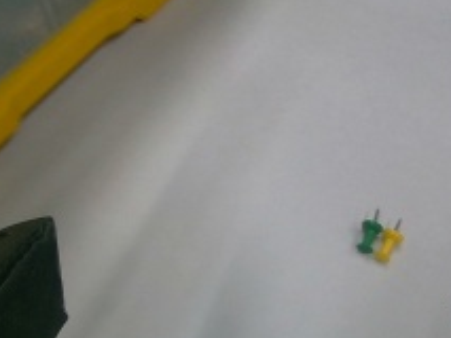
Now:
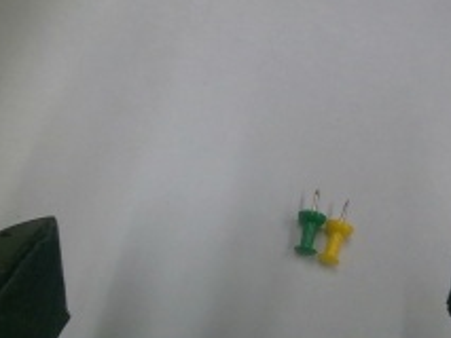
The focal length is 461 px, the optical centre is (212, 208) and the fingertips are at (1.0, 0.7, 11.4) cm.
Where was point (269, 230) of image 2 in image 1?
[337, 235]
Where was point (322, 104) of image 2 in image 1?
[390, 151]
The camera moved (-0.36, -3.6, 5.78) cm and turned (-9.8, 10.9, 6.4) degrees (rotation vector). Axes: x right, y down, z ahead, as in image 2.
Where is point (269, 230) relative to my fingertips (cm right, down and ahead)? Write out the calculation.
Match in image 1: (337, 235)
Lens distortion: small
Corrected for the turn = (337, 235) rotated by (9.8, -10.9, -6.4) degrees = (245, 147)
Shift in y = 147 − 230 = -83 px
Pixels from centre = 147 − 208 = -61 px
Depth = (focal length × move down − pixels from centre × move ahead) / shift = (461 × (-3.6) − (-61) × 5.78) / (-83) = (-1659.6 − (-352.58)) / (-83) = -1307.02 / (-83) = 15.7 cm
Right of the camera = (x − centre x) × depth / focal length = (269 − 212) × 15.7 / 461 = 1.9 cm
Down from the camera = (y − centre y) × depth / focal length = (230 − 208) × 15.7 / 461 = 0.7 cm
Offset = (right, down, depth) − fingertips = (1.9, 0.7, 15.7) − (1.0, 0.7, 11.4) = (0.9, 0.0, 4.3) cm
Between the fingers? no
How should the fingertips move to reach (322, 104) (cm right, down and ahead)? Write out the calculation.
Match in image 1: (390, 151)
Lens distortion: small
Corrected for the turn = (390, 151) rotated by (9.8, -10.9, -6.4) degrees = (288, 59)
Shift in y = 59 − 104 = -45 px
Pixels from centre = 59 − 208 = -149 px
Depth = (focal length × move down − pixels from centre × move ahead) / shift = (461 × (-3.6) − (-149) × 5.78) / (-45) = (-1659.6 − (-861.22)) / (-45) = -798.38 / (-45) = 17.7 cm
Right of the camera = (x − centre x) × depth / focal length = (322 − 212) × 17.7 / 461 = 4.2 cm
Down from the camera = (y − centre y) × depth / focal length = (104 − 208) × 17.7 / 461 = -4.0 cm
Offset = (right, down, depth) − fingertips = (4.2, -4.0, 17.7) − (1.0, 0.7, 11.4) = (3.2, -4.7, 6.3) cm
Between the fingers? no
